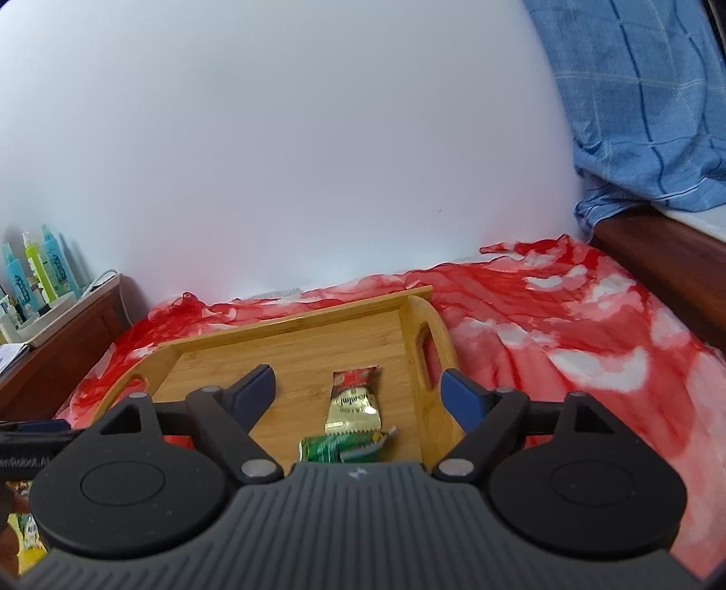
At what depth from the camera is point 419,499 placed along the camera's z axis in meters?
0.048

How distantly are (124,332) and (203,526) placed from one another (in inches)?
29.05

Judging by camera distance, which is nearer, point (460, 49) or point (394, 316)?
point (394, 316)

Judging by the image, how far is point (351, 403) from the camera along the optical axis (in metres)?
0.249

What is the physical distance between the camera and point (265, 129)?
51.2 cm

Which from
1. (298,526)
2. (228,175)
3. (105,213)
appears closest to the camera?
(298,526)

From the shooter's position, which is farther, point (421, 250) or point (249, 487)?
point (421, 250)

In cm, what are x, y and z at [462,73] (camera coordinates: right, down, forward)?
(16.4, -34.1, 44.0)

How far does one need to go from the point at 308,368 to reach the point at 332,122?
38.8 cm

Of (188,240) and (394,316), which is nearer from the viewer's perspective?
(394,316)

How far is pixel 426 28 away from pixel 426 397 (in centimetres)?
52.4

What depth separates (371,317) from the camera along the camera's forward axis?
1.263ft

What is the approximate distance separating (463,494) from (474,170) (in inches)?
21.31

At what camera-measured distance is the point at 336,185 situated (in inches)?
21.45

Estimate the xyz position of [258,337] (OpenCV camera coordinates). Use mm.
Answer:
(-124, 61, 405)

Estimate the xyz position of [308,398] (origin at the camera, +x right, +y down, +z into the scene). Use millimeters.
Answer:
(-44, 95, 281)

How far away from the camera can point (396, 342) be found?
1.071ft

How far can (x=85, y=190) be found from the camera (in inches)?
22.78

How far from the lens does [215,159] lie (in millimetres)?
539

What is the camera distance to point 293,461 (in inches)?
8.65

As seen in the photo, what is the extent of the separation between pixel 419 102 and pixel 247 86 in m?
0.287

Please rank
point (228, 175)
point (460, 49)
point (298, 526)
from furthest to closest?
1. point (228, 175)
2. point (460, 49)
3. point (298, 526)

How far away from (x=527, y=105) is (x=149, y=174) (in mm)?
706
